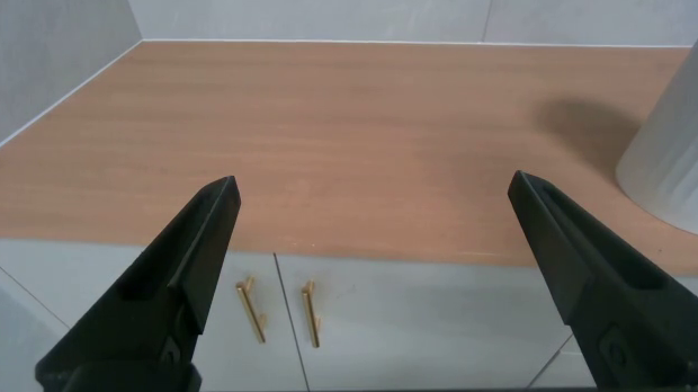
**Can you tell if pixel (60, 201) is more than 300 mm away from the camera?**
yes

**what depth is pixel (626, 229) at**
429 mm

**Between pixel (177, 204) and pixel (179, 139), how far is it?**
151 mm

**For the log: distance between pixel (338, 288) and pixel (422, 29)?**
633 mm

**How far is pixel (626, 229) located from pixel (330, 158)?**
381 mm

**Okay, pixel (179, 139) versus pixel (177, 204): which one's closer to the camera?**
pixel (177, 204)

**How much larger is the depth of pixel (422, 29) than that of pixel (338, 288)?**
352 mm

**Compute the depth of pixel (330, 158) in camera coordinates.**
523 mm

